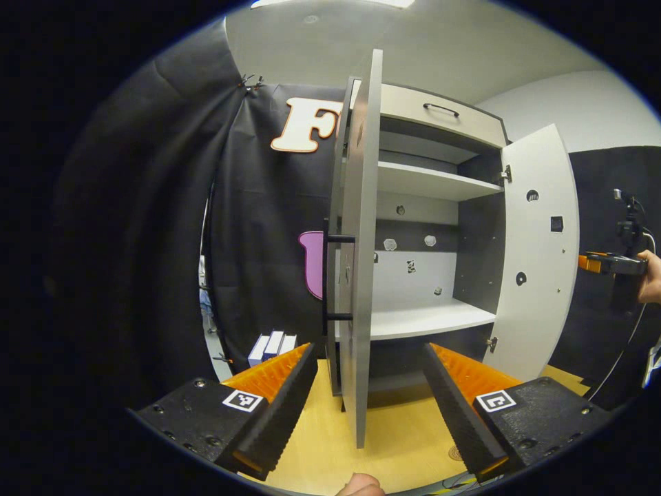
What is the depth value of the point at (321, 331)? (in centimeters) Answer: 81.7
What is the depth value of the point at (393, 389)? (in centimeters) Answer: 47.7
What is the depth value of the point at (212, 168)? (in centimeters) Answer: 66.0
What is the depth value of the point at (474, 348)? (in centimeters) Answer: 54.6
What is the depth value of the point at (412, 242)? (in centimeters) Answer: 73.8
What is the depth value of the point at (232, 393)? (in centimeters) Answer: 6.9
